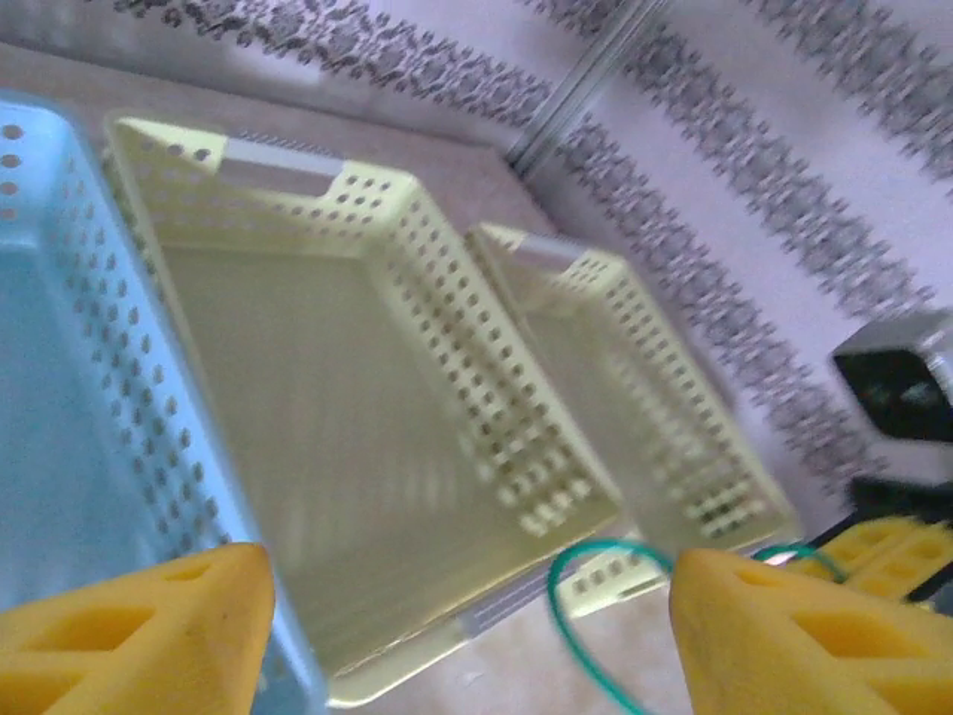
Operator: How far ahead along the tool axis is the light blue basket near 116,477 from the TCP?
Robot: Close to 0.141 meters.
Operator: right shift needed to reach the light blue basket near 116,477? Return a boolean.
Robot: false
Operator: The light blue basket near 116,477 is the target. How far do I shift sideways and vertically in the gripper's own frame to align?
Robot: Move the gripper 0.159 meters left and 0.089 meters down.
